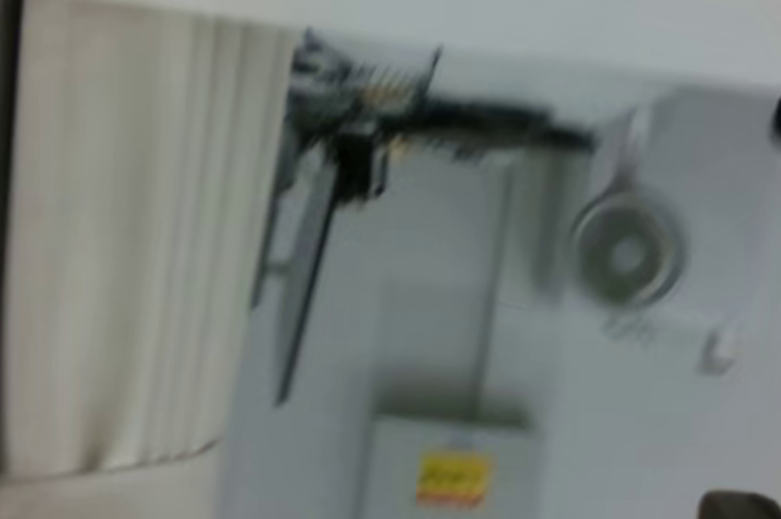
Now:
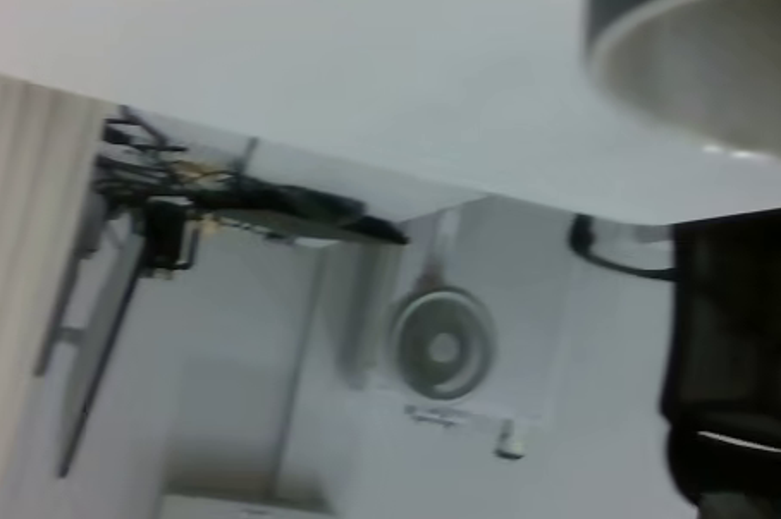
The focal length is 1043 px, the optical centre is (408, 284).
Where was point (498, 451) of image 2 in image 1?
[704, 362]
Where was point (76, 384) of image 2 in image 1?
[285, 315]
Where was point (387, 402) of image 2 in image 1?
[584, 316]
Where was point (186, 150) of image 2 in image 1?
[371, 74]
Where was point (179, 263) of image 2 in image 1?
[372, 189]
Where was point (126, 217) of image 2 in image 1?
[319, 148]
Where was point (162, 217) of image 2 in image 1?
[352, 144]
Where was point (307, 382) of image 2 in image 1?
[503, 300]
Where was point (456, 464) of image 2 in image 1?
[662, 375]
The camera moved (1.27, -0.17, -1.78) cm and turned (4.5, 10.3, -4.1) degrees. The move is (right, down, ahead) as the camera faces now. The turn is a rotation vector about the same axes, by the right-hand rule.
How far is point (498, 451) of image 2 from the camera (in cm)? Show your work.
In image 1: (704, 362)
Lens distortion: small
Without the rotation = (704, 362) rotated by (-4.5, -10.3, 4.1) degrees = (502, 455)
Shift in x = 502 - 498 = 4 px, too small to triangulate
Depth by eye ≈ 286.3 cm
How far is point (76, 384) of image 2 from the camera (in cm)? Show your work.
In image 1: (285, 315)
Lens distortion: small
Without the rotation = (285, 315) rotated by (-4.5, -10.3, 4.1) degrees = (82, 384)
Shift in x = 82 - 76 = 6 px, too small to triangulate
Depth by eye ≈ 156.9 cm
